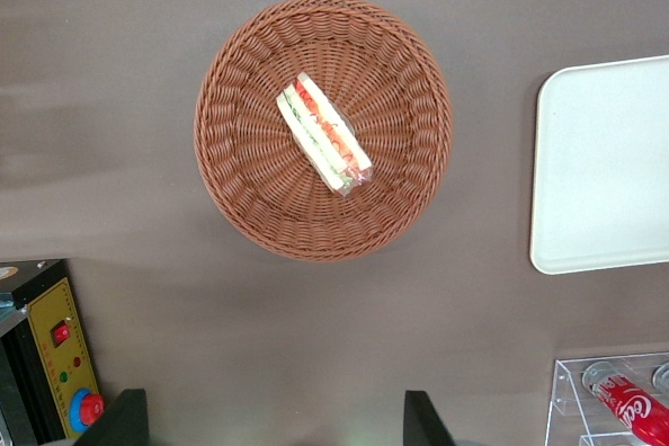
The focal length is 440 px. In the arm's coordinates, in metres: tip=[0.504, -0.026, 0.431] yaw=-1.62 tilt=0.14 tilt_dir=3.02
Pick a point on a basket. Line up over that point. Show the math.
Basket: at (235, 184)
Going straight down, the gripper lands at: (303, 199)
Gap right in the picture ~ -0.083 m
Gap up in the picture ~ 0.022 m
Picture right, in the arm's axes = (cos(yaw), sin(yaw)) = (cos(-1.62), sin(-1.62)) = (-0.049, -0.999)
Picture up, in the arm's axes = (-sin(yaw), cos(yaw)) = (0.999, -0.049)
Move = gap right * picture right + gap up * picture up = -0.083 * (-0.049, -0.999) + 0.022 * (0.999, -0.049) = (0.026, 0.082) m
Goal = tip + move = (0.504, -0.026) + (0.026, 0.082) = (0.530, 0.056) m
Length of the move = sqrt(0.026**2 + 0.082**2) = 0.086 m
Already lined up (within 0.02 m)? 0.086 >= 0.02, so no
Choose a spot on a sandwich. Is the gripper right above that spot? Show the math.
Sandwich: at (323, 134)
Going straight down, the gripper lands at: (303, 199)
Gap right in the picture ~ 0.024 m
Gap up in the picture ~ 0.083 m
Picture right, in the arm's axes = (cos(yaw), sin(yaw)) = (cos(-1.62), sin(-1.62)) = (-0.049, -0.999)
Picture up, in the arm's axes = (-sin(yaw), cos(yaw)) = (0.999, -0.049)
Move = gap right * picture right + gap up * picture up = 0.024 * (-0.049, -0.999) + 0.083 * (0.999, -0.049) = (0.082, -0.028) m
Goal = tip + move = (0.504, -0.026) + (0.082, -0.028) = (0.586, -0.054) m
Length of the move = sqrt(0.082**2 + (-0.028)**2) = 0.087 m
Lined up (within 0.02 m)? 0.087 >= 0.02, so no
